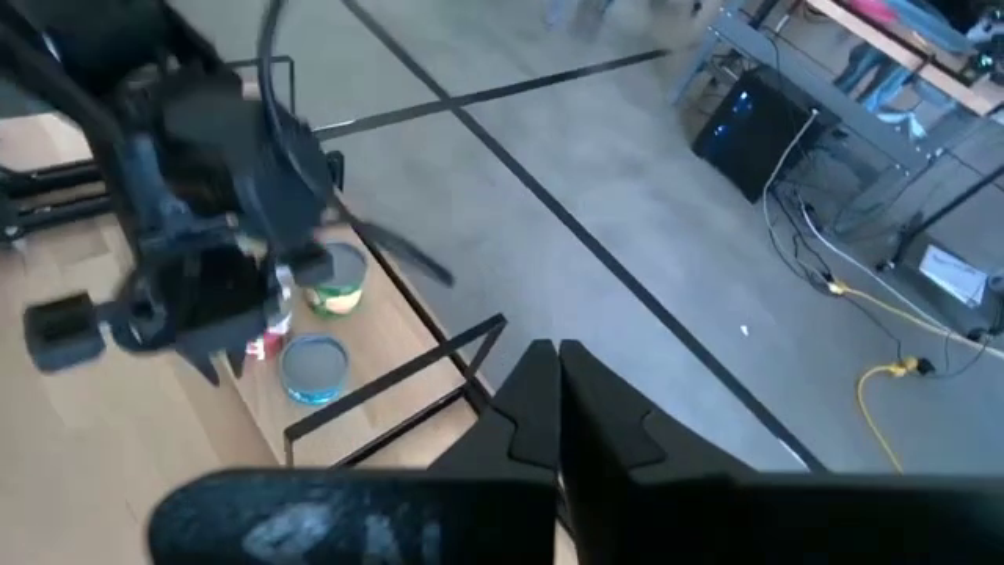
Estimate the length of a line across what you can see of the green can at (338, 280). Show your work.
Actual size ≈ 8.1 cm
Edge pixels: (323, 315), (354, 246)
Size in the image = √((354 − 323)² + (315 − 246)²) = 76 px
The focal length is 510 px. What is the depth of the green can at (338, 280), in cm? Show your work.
Depth = focal length × actual size ÷ size in the image = 510 × 8.1 ÷ 76 = 54.4 cm
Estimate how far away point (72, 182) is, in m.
0.599
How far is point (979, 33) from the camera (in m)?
2.012
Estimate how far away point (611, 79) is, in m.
3.127
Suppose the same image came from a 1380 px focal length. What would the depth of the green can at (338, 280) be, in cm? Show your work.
Depth = focal length × actual size ÷ size in the image = 1380 × 8.1 ÷ 76 = 147.1 cm
